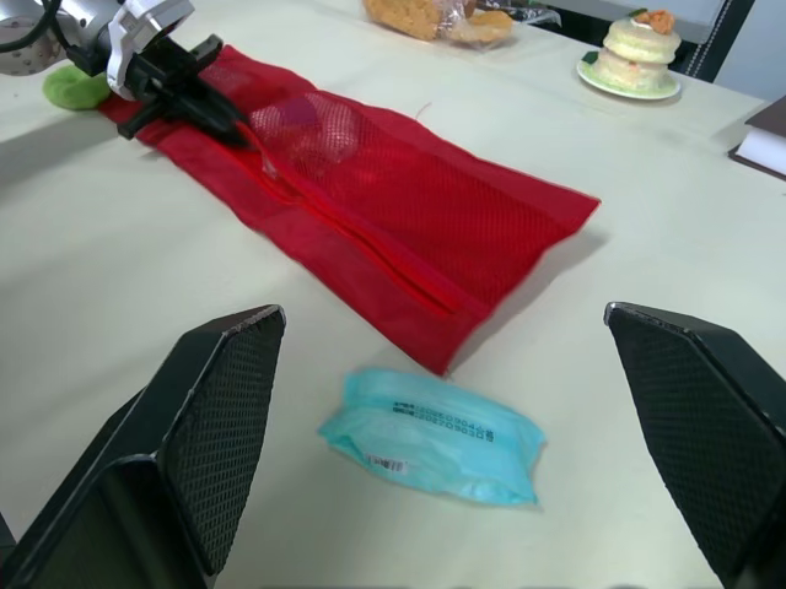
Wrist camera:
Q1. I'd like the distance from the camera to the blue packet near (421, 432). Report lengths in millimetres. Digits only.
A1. 233

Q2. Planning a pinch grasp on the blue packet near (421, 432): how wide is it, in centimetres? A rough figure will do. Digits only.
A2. 5

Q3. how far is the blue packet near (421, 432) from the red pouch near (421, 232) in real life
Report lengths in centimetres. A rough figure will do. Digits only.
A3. 15

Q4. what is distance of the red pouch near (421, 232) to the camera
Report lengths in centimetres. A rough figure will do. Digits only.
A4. 34

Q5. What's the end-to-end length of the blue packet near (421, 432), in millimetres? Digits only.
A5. 98

